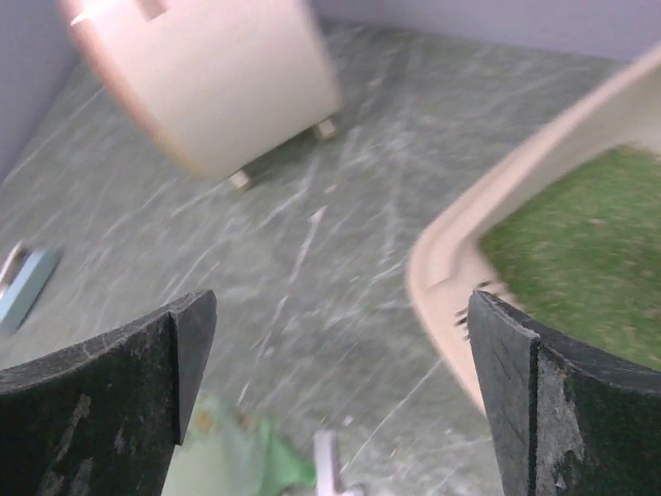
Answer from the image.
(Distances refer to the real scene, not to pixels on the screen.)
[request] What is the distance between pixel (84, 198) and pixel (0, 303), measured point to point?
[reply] approx 165 mm
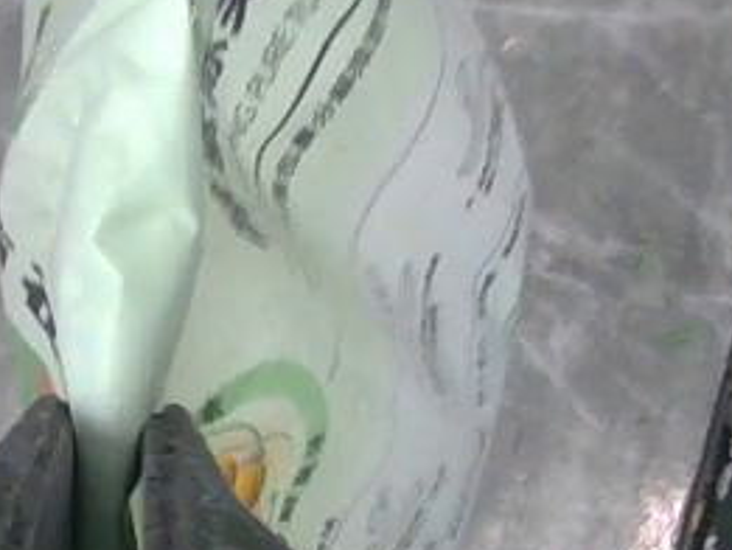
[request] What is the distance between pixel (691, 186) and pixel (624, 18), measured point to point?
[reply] approx 57 mm
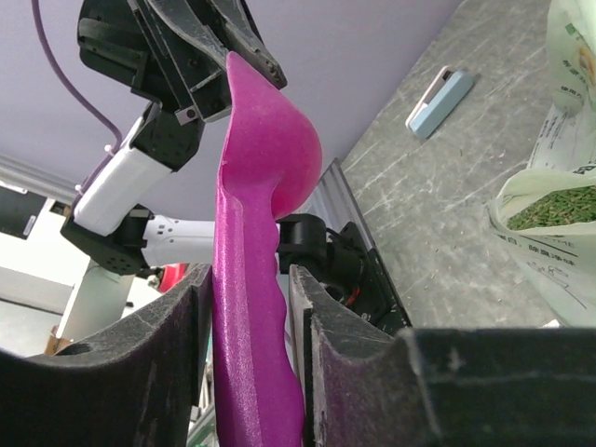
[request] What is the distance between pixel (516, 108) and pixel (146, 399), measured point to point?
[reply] approx 545 mm
